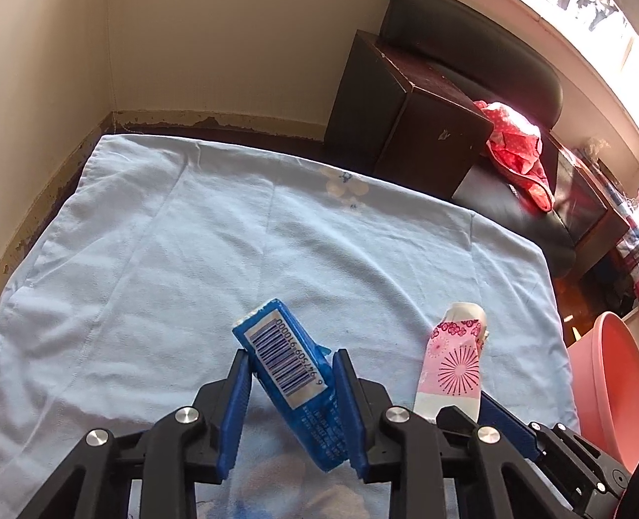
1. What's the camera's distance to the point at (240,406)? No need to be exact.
9 centimeters
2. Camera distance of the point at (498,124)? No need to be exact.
70 centimeters
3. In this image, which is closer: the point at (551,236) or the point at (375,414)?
the point at (375,414)
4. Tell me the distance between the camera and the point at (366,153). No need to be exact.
62 centimeters
